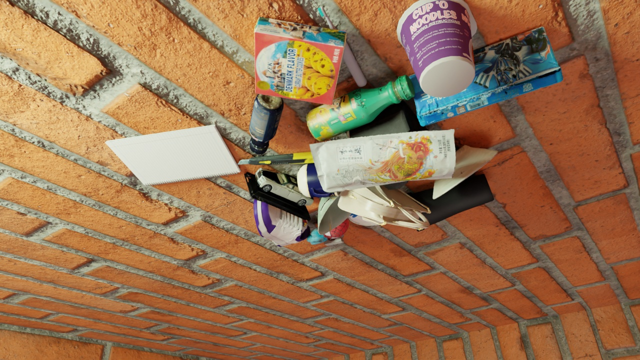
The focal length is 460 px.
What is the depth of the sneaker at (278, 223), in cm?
126.1
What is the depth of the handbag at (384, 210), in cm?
108.5
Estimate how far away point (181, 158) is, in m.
1.034
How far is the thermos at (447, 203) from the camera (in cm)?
119.1
